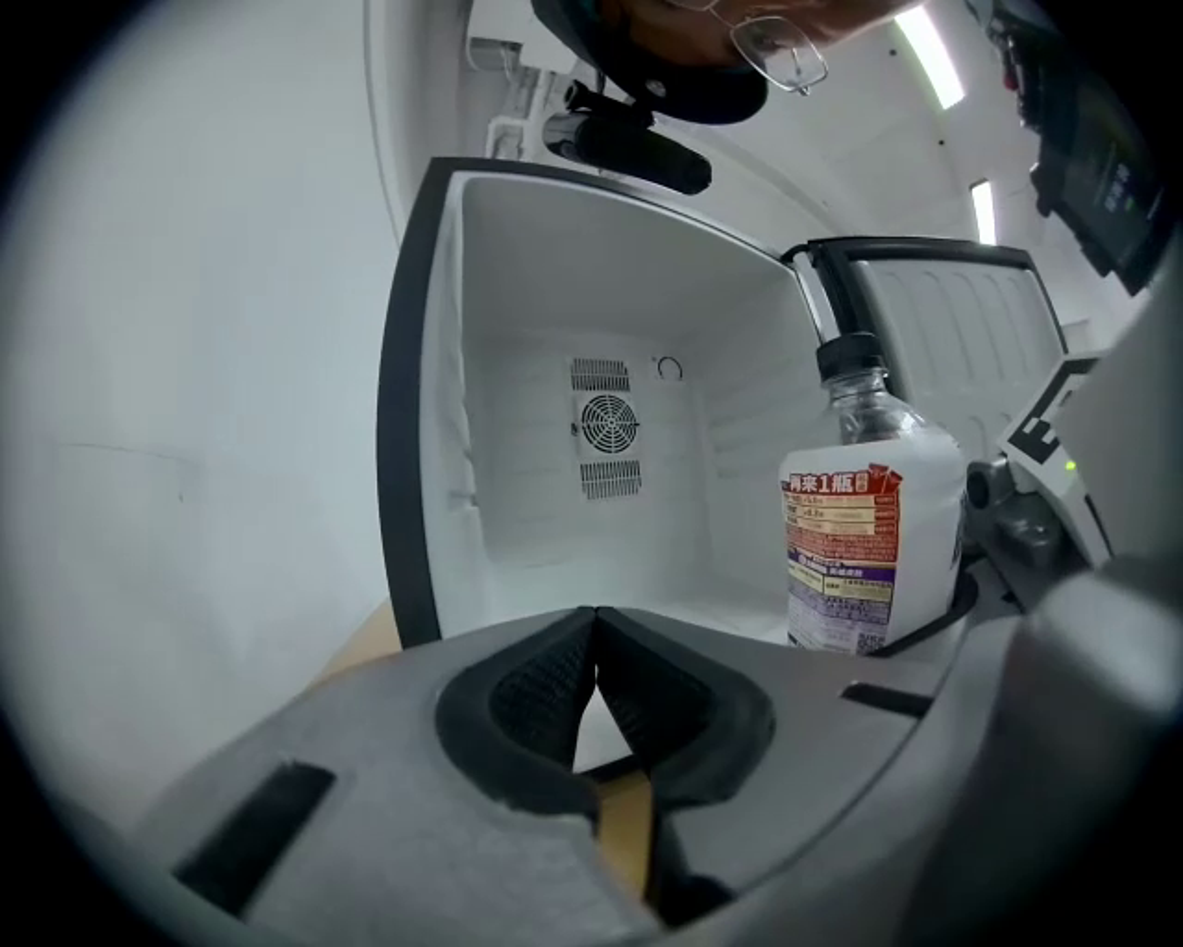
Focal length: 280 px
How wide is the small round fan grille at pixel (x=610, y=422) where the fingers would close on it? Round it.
8cm.
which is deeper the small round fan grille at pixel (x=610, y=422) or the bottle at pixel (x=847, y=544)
The small round fan grille.
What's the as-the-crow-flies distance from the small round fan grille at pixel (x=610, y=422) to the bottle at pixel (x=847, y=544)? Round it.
32cm.
